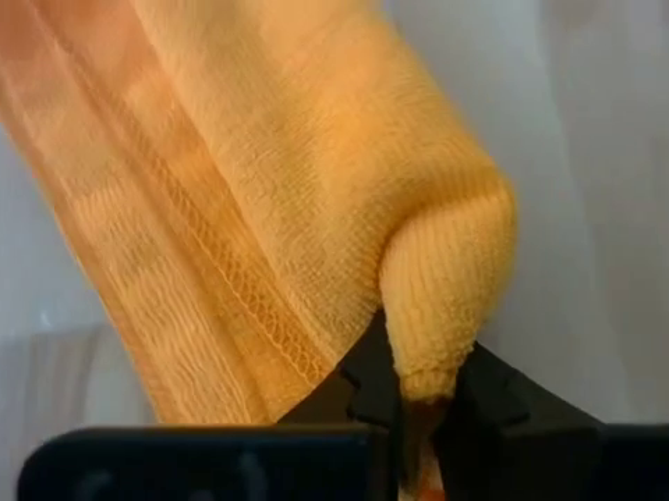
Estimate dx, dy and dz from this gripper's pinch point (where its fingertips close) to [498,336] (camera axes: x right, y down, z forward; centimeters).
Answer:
(2.7, 0.4, 1.6)

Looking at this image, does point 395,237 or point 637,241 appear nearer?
point 395,237

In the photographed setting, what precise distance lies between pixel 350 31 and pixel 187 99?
48mm

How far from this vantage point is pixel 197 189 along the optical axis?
129 millimetres

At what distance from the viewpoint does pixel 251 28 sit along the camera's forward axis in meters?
0.123

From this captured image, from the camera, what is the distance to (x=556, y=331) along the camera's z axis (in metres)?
0.123

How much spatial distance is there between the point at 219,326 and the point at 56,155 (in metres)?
0.074

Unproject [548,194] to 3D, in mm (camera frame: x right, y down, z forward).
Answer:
(65, -17, 131)

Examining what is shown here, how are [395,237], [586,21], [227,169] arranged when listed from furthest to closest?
[586,21], [227,169], [395,237]

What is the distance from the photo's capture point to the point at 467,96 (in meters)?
0.140

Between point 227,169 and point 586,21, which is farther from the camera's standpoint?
point 586,21

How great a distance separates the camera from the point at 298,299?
112 mm

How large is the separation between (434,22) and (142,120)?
3.80 inches

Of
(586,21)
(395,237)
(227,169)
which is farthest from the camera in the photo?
(586,21)

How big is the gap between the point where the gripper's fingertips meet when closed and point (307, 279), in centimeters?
2.9

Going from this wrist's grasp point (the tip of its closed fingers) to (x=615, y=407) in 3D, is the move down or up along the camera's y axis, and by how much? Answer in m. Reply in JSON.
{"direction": "down", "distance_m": 0.023}

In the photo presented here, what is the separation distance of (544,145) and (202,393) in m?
0.121

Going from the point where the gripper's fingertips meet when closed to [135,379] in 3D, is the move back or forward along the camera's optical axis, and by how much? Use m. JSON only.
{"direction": "forward", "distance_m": 0.021}

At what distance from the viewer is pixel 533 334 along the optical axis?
0.123 m

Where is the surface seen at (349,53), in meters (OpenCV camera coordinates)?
(0.004, -0.049, 0.111)

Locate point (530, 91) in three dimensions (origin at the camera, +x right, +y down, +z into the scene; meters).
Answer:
(0.062, -0.051, 0.139)

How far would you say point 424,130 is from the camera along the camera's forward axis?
99 millimetres

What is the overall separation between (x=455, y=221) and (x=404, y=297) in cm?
2.0

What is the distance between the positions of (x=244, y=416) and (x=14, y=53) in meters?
0.132

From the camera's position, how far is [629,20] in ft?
0.463

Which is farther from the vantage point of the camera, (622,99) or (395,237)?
(622,99)

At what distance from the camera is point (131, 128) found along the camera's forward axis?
0.447ft
